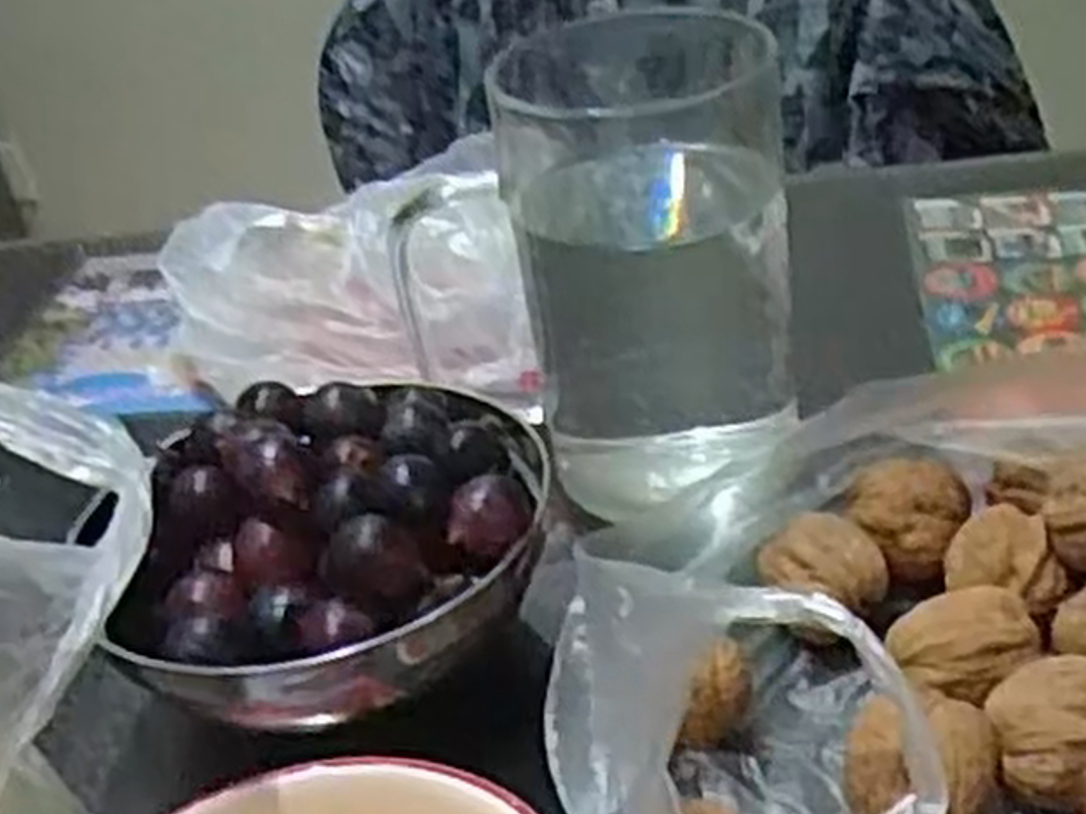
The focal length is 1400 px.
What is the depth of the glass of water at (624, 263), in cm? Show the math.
Endpoints: (624, 10), (673, 499)
Actual size ≈ 16.1 cm
Size in pixels = sqrt((673 - 624)^2 + (499 - 10)^2) = 491 px
Depth = focal length * actual size / size in pixels = 1400 * 16.1 / 491 = 45.9 cm
